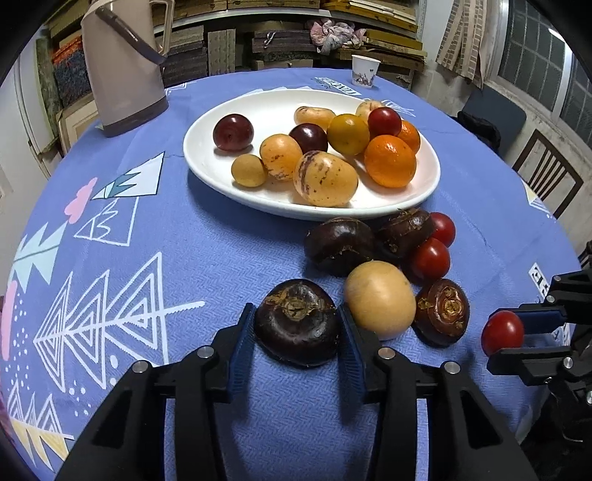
Going straight from the white plate at <426, 192> to the blue tablecloth at <185, 259> covers 18.3 cm.
Comparing how far the pale yellow round fruit at <380, 299> and the white plate at <426, 192> are from the camera, the farther is the white plate.
Measured from the camera, the farther of the surface at <236, 364> and the blue tablecloth at <185, 259> is the blue tablecloth at <185, 259>.
The distance of the pale yellow round fruit at <380, 299> from the surface at <236, 364> is about 7.1 cm.
The depth of the surface at <268, 296> is 11.9 cm.
Comparing how far the surface at <421, 391> and the surface at <309, 117> are from the camera, the farther is the surface at <309, 117>.
